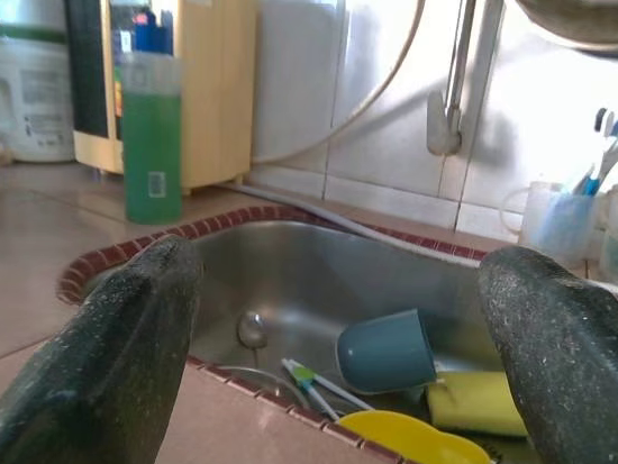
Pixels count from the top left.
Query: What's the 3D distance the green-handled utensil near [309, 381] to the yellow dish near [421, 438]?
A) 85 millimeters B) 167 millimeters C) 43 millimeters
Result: B
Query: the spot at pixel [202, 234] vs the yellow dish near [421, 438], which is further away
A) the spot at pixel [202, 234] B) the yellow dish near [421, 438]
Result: A
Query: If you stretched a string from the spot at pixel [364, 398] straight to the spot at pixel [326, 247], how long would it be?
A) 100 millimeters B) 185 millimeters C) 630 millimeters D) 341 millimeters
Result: B
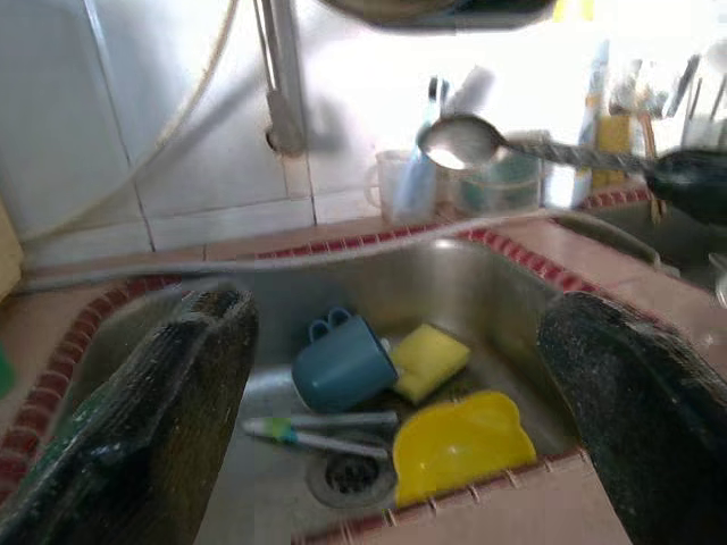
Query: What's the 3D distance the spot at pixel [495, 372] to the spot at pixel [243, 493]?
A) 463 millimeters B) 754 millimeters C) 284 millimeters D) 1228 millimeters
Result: C
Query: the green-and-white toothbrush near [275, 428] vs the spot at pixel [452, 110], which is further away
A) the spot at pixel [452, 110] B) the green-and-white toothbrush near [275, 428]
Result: A
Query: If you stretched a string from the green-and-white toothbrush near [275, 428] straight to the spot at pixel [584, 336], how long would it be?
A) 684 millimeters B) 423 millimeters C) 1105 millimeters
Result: B
